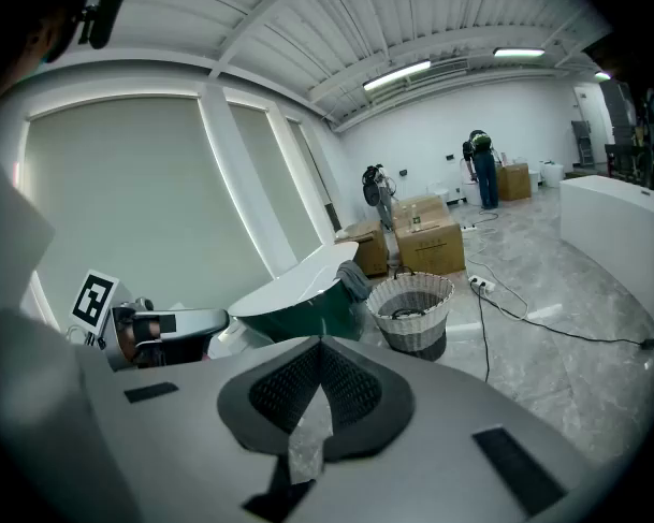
**Let me know the depth of the surface at (473, 292).**
0.95 m

**Is it the surface at (388, 159) or the surface at (255, 272) that's farther from the camera?**
the surface at (388, 159)

**What's the camera's distance to the surface at (424, 145)?**
2.63 m

